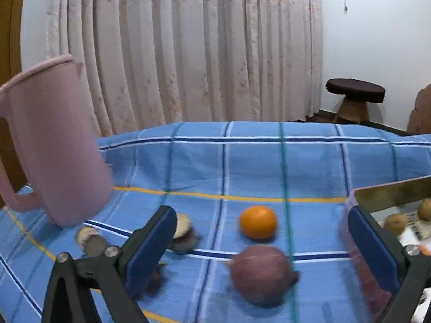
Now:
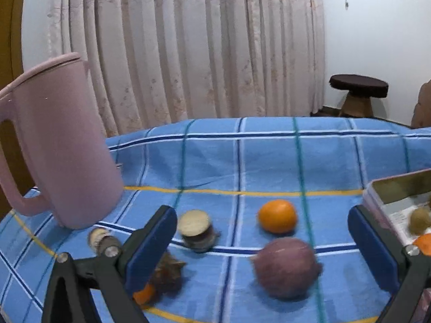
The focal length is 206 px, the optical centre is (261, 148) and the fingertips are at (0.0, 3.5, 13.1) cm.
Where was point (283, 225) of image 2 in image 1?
[262, 231]
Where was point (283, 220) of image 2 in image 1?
[263, 226]
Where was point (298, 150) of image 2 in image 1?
[283, 156]
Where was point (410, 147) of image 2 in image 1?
[399, 155]
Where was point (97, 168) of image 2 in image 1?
[87, 167]
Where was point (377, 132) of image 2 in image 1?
[365, 139]
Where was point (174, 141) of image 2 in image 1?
[161, 143]
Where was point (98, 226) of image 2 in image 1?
[86, 224]
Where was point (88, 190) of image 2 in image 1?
[78, 189]
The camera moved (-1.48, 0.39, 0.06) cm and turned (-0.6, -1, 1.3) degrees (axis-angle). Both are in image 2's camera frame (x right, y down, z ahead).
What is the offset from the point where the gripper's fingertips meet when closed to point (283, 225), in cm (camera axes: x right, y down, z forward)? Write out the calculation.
Match in image 1: (262, 231)
Lens distortion: small
Corrected for the turn = (262, 231) rotated by (0.6, 1, -1.3) degrees = (267, 228)
Shift in x = 267 − 283 = -16 px
Pixels from centre = 267 − 261 = 6 px
Depth = (focal length × move right − pixels from centre × move ahead) ÷ shift = (206 × (-1.48) − 6 × 0.06) ÷ (-16) = (-304.88 − 0.36) ÷ (-16) = -305.24 ÷ (-16) = 19.1 cm
Right of the camera ≈ 2.1 cm
Down from the camera ≈ 7.5 cm
From the fingertips = (right, down, depth) − fingertips = (2.1, 7.5, 19.1) − (0.0, 3.5, 13.1) = (2.1, 4.0, 6.0) cm
Between the fingers? no
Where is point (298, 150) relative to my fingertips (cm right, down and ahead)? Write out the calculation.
Match in image 1: (283, 156)
Lens distortion: too large to triangulate
Depth by eye ≈ 25.8 cm
Right of the camera = (x − centre x) × depth ÷ focal length = (298 − 261) × 25.8 ÷ 206 = 4.6 cm
Down from the camera = (y − centre y) × depth ÷ focal length = (150 − 148) × 25.8 ÷ 206 = 0.3 cm
From the fingertips = (right, down, depth) − fingertips = (4.6, 0.3, 25.8) − (0.0, 3.5, 13.1) = (4.6, -3.2, 12.7) cm
Between the fingers? no
